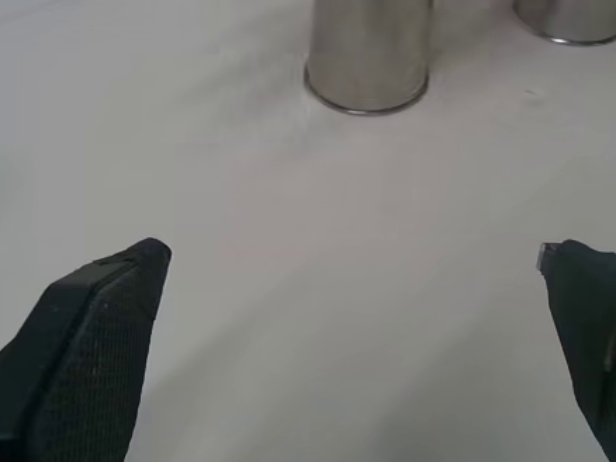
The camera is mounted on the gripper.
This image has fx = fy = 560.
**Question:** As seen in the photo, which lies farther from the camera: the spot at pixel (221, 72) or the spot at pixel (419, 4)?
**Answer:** spot at pixel (221, 72)

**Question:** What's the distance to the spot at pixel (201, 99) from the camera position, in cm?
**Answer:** 25.7

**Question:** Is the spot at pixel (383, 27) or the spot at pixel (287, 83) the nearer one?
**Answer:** spot at pixel (383, 27)

